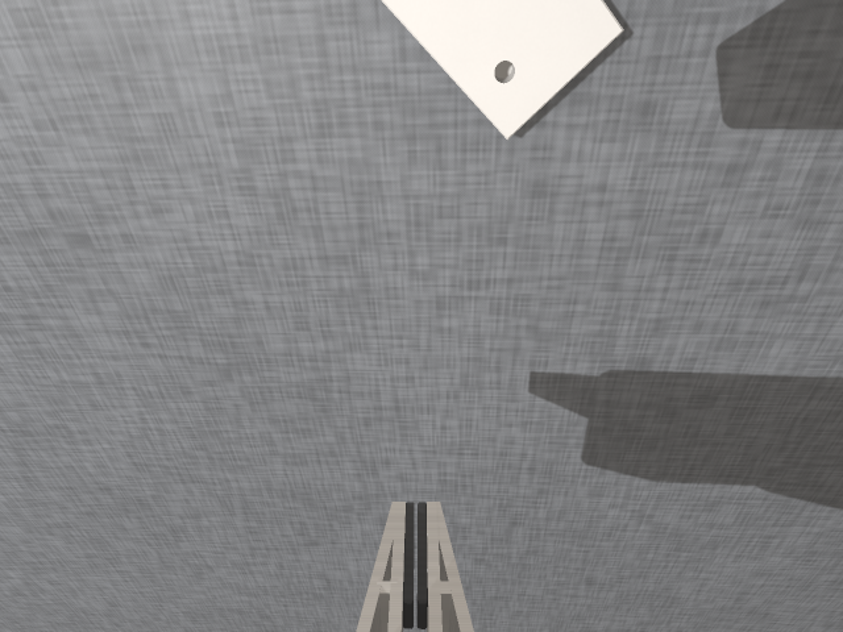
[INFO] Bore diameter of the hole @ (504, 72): 6 mm
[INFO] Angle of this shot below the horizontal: 54 degrees
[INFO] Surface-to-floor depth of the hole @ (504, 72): 8 mm
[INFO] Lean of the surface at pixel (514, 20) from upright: 90 degrees
